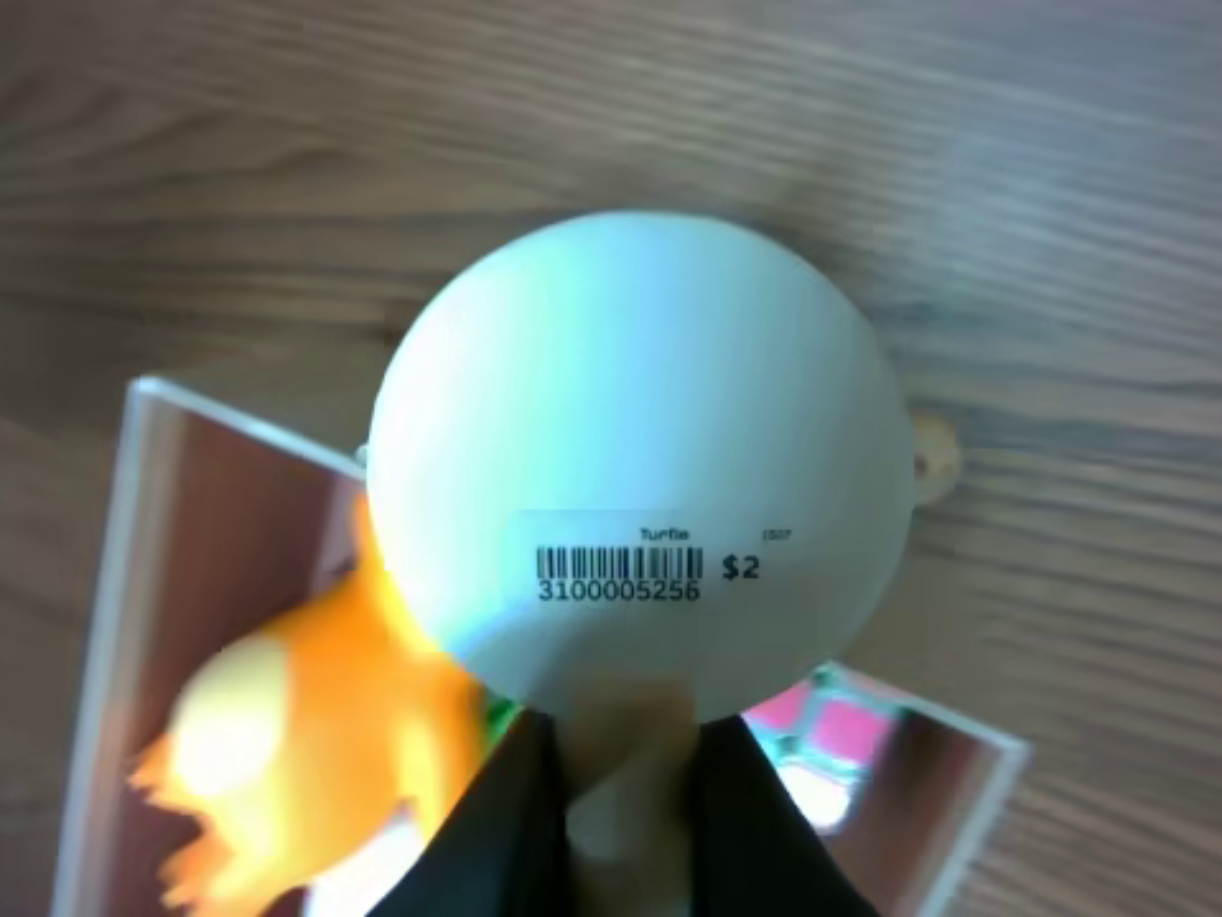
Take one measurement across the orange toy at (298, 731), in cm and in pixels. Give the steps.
True span ≈ 6.0 cm
Edge pixels: (217, 655), (390, 816)
Span in pixels = √((390 − 217)² + (816 − 655)²) = 236 px
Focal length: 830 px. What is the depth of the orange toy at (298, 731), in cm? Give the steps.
Depth = focal length × true span ÷ span in pixels = 830 × 6.0 ÷ 236 = 21.1 cm
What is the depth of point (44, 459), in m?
0.304
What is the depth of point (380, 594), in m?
0.216
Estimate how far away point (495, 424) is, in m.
0.077
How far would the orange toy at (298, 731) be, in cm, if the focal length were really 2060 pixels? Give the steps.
Depth = focal length × true span ÷ span in pixels = 2060 × 6.0 ÷ 236 = 52.4 cm
